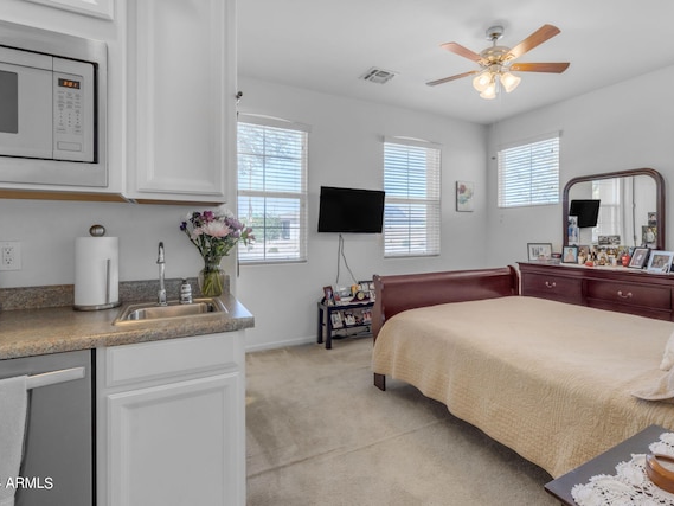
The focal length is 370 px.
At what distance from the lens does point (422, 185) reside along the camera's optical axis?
4929 millimetres

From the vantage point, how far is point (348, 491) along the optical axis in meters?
1.81

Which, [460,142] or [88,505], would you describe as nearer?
[88,505]

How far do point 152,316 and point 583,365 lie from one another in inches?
79.6

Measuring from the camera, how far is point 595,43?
119 inches

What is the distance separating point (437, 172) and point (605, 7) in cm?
262

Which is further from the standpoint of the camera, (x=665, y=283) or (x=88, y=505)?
(x=665, y=283)

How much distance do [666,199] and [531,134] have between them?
1740mm

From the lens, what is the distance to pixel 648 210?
3602 mm

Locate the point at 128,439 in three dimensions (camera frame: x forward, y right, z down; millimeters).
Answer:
(1267, -708, 633)

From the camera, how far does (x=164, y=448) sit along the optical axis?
131cm

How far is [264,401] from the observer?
277 centimetres

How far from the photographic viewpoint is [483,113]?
484 centimetres

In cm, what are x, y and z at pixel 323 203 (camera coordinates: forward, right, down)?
(417, -14, -57)

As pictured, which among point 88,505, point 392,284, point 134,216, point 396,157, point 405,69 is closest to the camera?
point 88,505

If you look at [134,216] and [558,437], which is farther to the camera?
[134,216]

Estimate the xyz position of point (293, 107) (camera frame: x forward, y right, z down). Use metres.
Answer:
(4.09, -0.48, -1.62)

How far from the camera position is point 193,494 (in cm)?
136

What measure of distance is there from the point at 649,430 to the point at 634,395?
0.33 metres

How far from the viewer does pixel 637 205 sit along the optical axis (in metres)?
3.68

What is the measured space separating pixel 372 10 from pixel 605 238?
133 inches

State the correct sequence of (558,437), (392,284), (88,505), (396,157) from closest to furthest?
(88,505) → (558,437) → (392,284) → (396,157)

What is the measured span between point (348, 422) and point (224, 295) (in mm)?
1258
